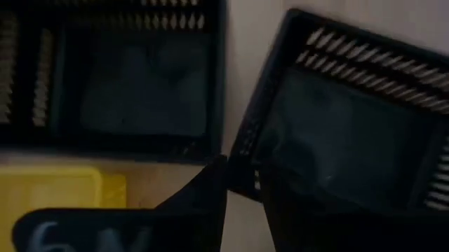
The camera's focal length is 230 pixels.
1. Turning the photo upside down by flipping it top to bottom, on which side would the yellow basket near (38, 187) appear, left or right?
left
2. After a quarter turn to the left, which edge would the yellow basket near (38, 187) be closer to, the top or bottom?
bottom
